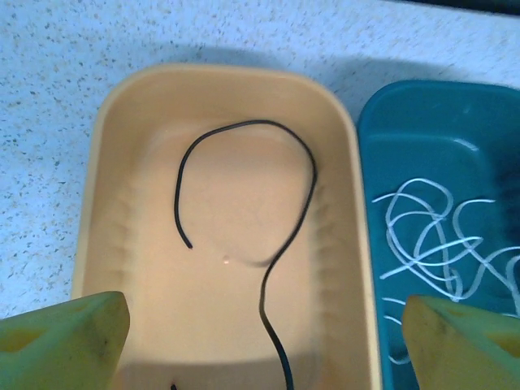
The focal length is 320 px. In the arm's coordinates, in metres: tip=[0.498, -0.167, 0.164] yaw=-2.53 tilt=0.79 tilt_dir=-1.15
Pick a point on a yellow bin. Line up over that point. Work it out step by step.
Yellow bin: pixel (197, 336)
Going straight down, the gripper lands at: (229, 299)
Error right in the image ≈ -0.021 m
Error up in the image ≈ -0.024 m
Image right, in the arm's axes = (cos(yaw), sin(yaw)) = (cos(-2.53), sin(-2.53)) = (-0.819, -0.574)
Image up, in the arm's axes = (-sin(yaw), cos(yaw)) = (0.574, -0.819)
Move = error right · image right + error up · image up = -0.021 · (-0.819, -0.574) + (-0.024) · (0.574, -0.819) = (0.003, 0.032) m
New position = tip + move = (0.498, -0.167) + (0.003, 0.032) = (0.501, -0.135) m
Length of the move = √(0.003² + 0.032²) = 0.032 m
Lined up already (within 0.02 m)? 0.032 ≥ 0.02, so no
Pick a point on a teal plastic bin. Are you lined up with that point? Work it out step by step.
Teal plastic bin: pixel (450, 134)
Going straight down, the gripper lands at: (229, 299)
Error right in the image ≈ 0.193 m
Error up in the image ≈ 0.142 m
Image right, in the arm's axes = (cos(yaw), sin(yaw)) = (cos(-2.53), sin(-2.53)) = (-0.819, -0.574)
Image up, in the arm's axes = (-sin(yaw), cos(yaw)) = (0.574, -0.819)
Move = error right · image right + error up · image up = 0.193 · (-0.819, -0.574) + 0.142 · (0.574, -0.819) = (-0.077, -0.227) m
New position = tip + move = (0.498, -0.167) + (-0.077, -0.227) = (0.421, -0.394) m
Length of the move = √((-0.077)² + (-0.227)²) = 0.240 m
Lined up (within 0.02 m)? 0.240 ≥ 0.02, so no
